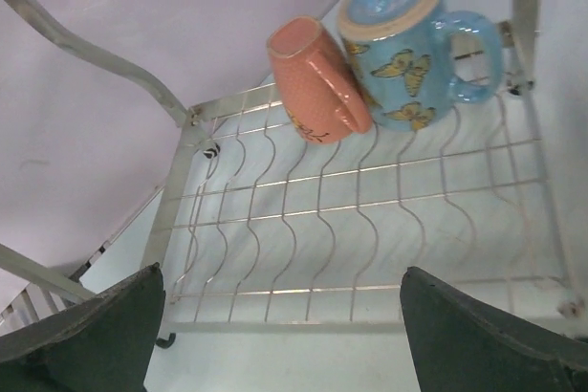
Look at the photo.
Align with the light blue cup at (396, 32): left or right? right
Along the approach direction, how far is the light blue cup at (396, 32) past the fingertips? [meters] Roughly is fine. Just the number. 0.23
